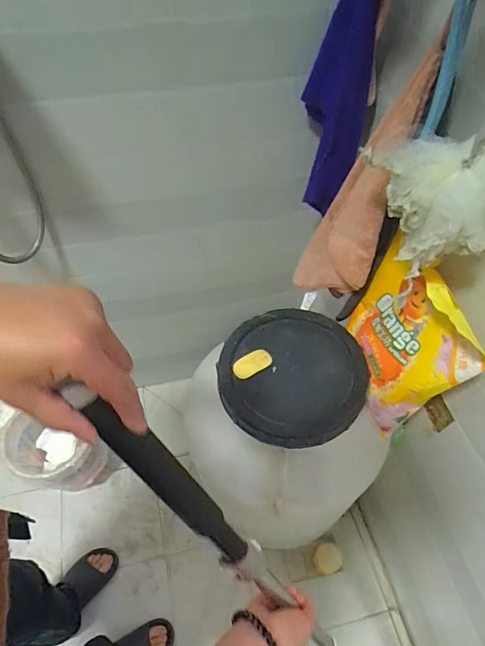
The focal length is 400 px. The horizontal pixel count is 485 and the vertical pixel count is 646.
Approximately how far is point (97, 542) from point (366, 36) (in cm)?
140.6

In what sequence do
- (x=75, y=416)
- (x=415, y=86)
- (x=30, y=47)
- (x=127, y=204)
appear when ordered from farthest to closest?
1. (x=127, y=204)
2. (x=30, y=47)
3. (x=415, y=86)
4. (x=75, y=416)

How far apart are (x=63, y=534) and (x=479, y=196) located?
1350mm

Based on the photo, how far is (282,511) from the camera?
74.1cm

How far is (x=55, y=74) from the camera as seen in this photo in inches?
27.45

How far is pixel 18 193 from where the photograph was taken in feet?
2.770

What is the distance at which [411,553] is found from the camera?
3.409 feet

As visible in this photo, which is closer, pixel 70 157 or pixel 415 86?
pixel 415 86

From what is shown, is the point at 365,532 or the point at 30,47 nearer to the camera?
the point at 30,47

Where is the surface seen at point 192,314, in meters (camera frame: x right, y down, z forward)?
(-0.147, -0.018, 1.180)

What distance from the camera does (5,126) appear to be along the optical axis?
73.0cm

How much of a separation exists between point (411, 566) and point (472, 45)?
1158 millimetres

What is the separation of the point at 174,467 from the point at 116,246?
0.744 meters

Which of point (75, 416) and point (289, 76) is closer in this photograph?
point (75, 416)

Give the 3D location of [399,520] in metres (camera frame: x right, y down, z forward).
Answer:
(0.443, 0.556, 1.052)

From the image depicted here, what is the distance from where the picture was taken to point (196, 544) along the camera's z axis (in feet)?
3.809

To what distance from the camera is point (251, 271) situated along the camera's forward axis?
113.0cm

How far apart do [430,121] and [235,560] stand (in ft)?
1.930

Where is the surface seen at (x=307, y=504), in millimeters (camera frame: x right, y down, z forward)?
(126, 355, 735)

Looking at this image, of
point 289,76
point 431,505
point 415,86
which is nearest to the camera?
point 415,86

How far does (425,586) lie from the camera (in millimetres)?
1010

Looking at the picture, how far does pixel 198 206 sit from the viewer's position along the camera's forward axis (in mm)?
960

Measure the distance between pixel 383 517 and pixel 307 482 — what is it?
0.537 m
